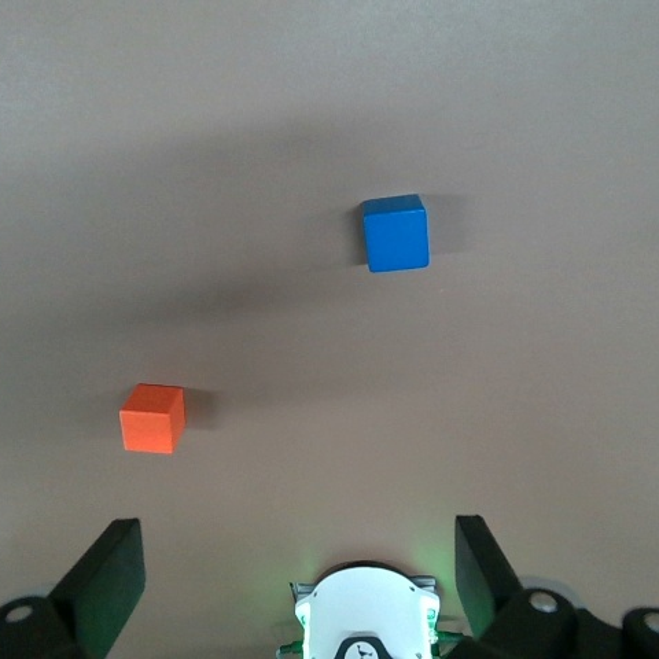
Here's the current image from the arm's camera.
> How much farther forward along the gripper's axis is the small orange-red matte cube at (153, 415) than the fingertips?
34.7 centimeters.
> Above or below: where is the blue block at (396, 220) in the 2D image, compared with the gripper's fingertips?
Above.
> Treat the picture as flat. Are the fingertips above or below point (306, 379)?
Below.
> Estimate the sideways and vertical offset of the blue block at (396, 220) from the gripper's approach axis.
6.2 centimeters right, then 11.7 centimeters up.
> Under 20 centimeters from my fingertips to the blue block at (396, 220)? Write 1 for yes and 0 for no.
0
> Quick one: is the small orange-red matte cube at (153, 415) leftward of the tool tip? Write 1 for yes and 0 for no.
1
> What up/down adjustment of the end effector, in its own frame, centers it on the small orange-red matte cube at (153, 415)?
6.2 centimeters down.
